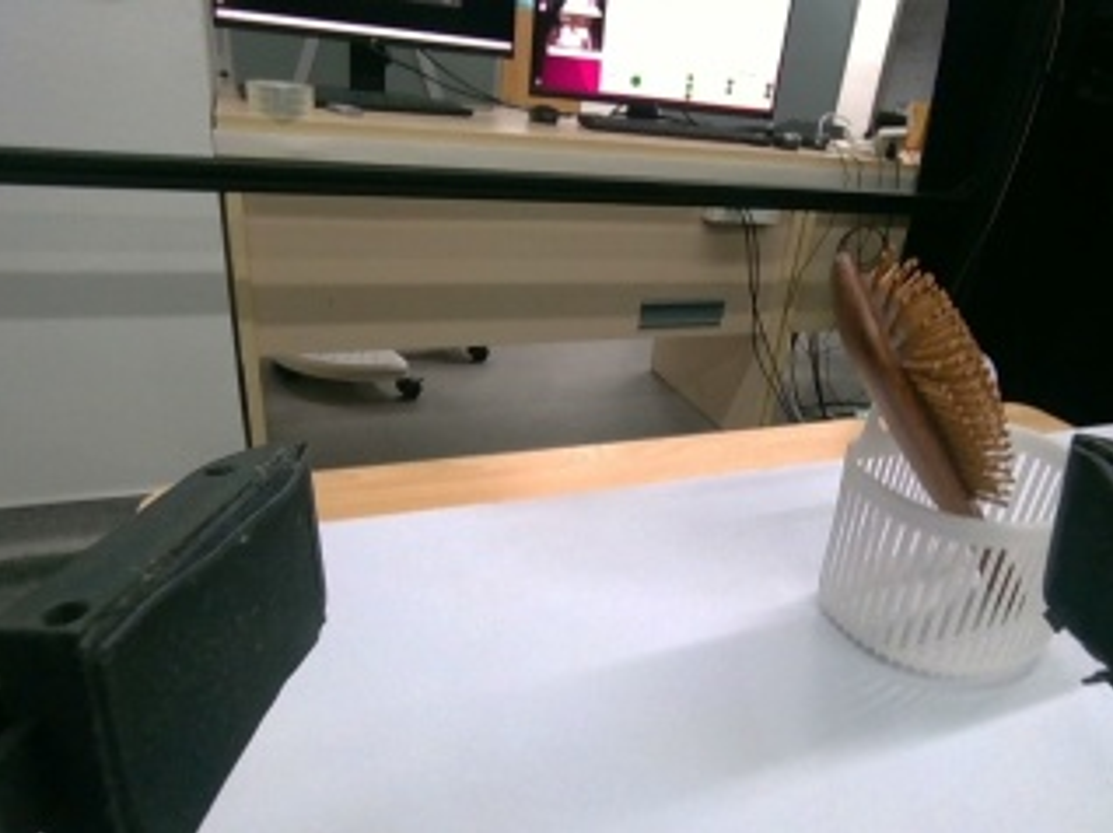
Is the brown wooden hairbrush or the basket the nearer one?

The brown wooden hairbrush

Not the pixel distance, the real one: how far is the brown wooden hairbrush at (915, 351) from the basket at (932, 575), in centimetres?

11.6 centimeters

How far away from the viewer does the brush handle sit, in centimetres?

28.5 centimeters

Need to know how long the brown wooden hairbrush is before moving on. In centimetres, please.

11.0 centimeters

